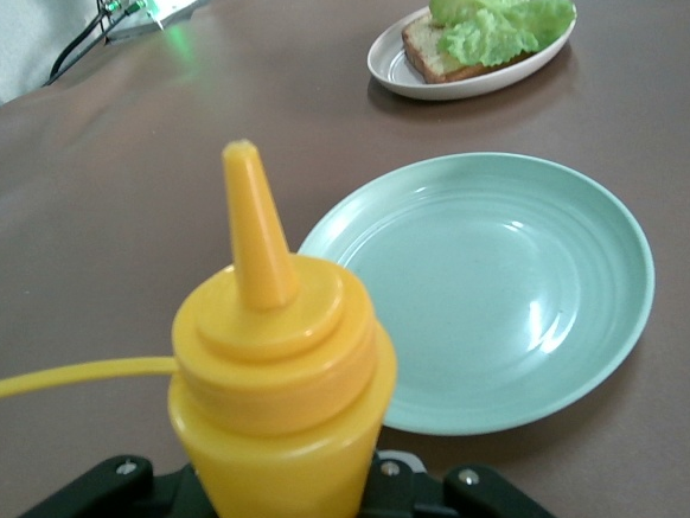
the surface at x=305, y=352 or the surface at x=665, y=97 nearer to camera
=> surface at x=305, y=352
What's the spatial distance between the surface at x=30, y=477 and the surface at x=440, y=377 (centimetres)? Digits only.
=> 25.4
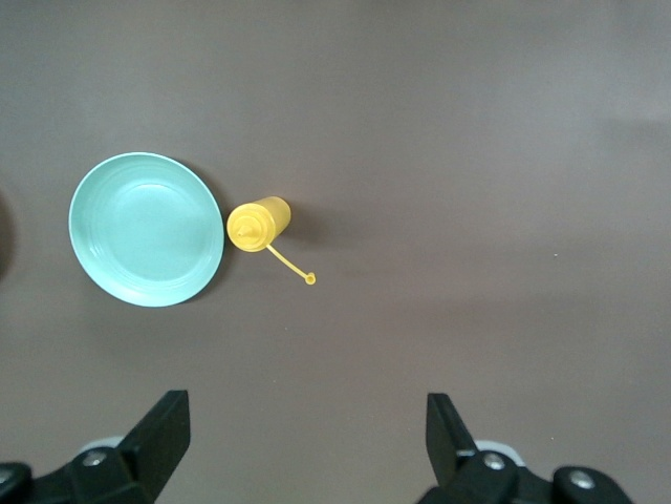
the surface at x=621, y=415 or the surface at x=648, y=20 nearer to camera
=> surface at x=648, y=20
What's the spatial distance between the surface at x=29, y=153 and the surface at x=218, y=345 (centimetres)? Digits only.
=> 35.1
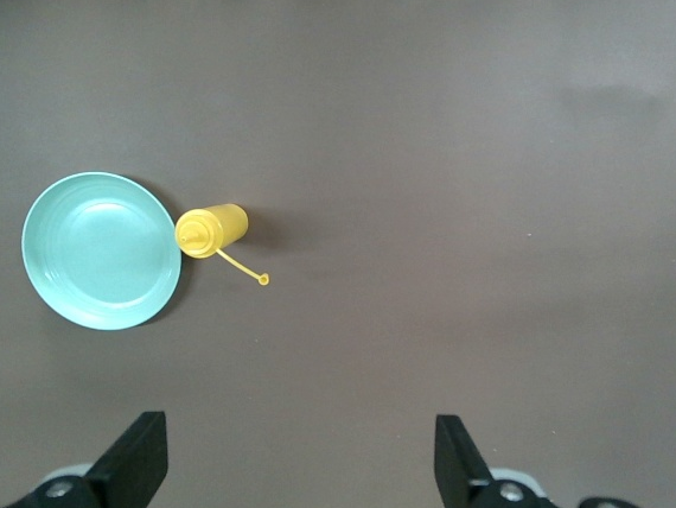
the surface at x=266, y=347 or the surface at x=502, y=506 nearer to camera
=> surface at x=502, y=506
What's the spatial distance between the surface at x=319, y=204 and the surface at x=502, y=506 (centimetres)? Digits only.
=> 49.6
